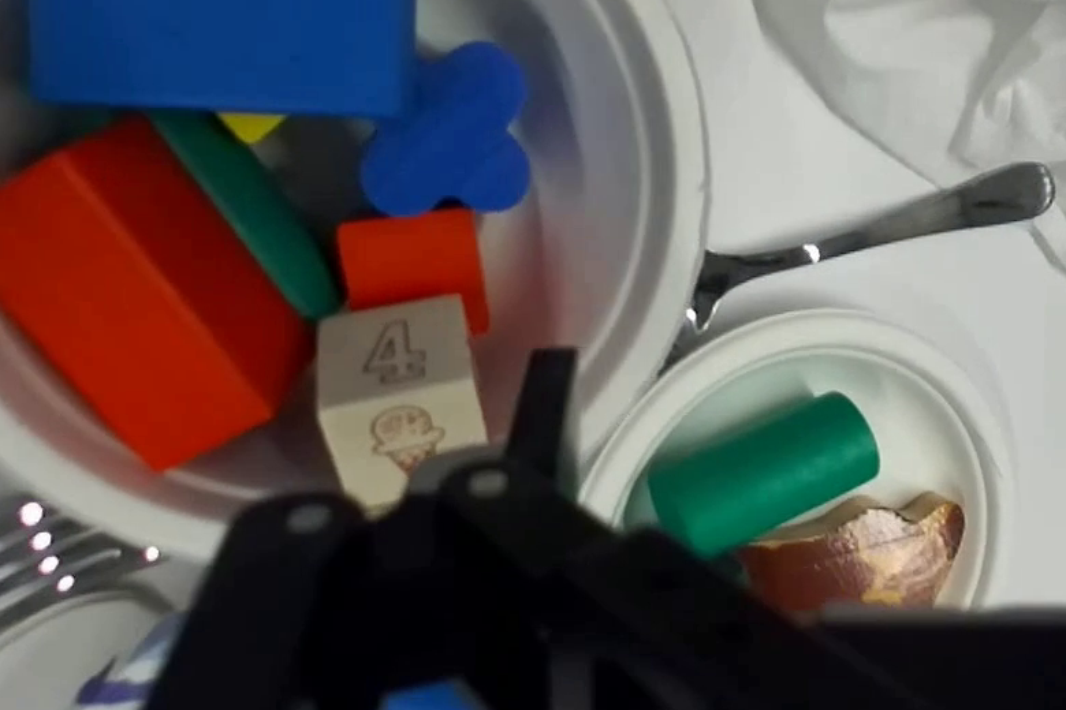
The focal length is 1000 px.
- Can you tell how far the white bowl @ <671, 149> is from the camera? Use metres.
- 0.218 m
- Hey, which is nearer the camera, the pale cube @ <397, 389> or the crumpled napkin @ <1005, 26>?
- the pale cube
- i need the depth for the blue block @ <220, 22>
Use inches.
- 6.6 in
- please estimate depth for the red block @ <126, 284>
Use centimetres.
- 18.0 cm
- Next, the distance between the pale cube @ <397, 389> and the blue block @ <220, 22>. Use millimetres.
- 73 mm
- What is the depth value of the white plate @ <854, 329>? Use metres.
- 0.294 m
